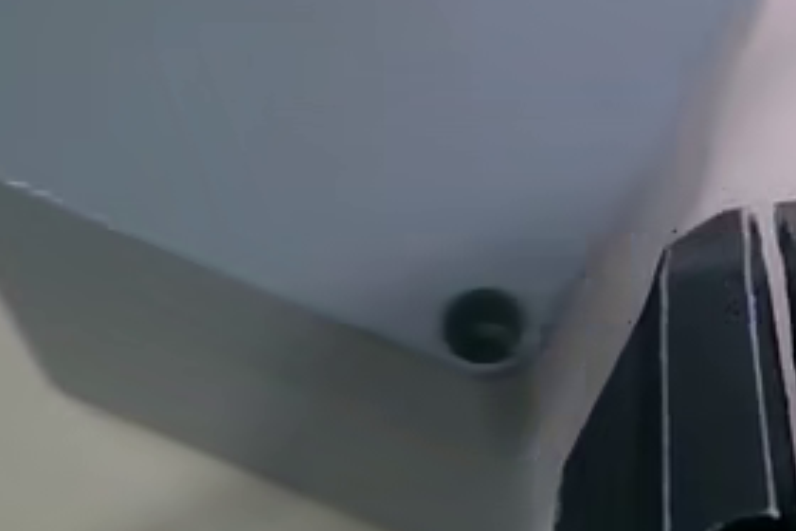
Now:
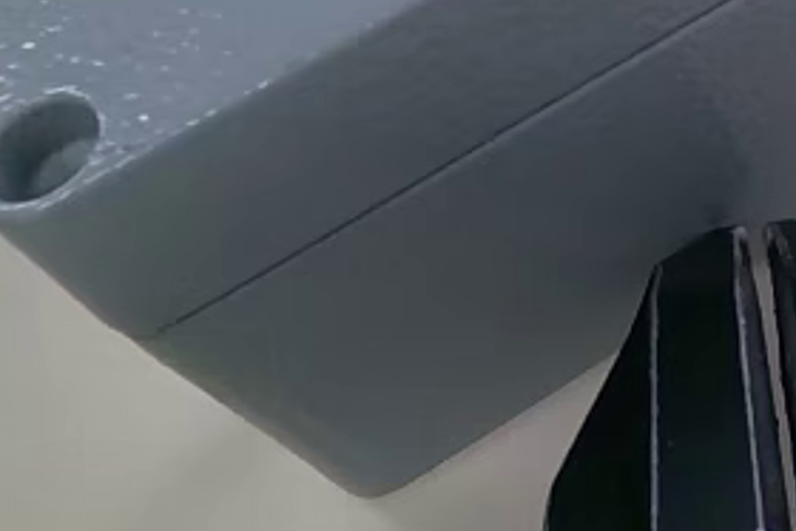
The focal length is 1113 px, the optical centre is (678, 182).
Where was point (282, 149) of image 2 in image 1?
moved
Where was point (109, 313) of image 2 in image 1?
moved
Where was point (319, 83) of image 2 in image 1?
moved
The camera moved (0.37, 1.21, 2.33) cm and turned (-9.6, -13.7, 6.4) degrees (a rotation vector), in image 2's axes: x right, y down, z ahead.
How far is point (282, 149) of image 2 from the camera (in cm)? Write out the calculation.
Same point in image 1: it moved, so can't triangulate
Depth ≈ 6.7 cm
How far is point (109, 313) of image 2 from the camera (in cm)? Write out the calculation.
Same point in image 1: it moved, so can't triangulate
Depth ≈ 7.1 cm
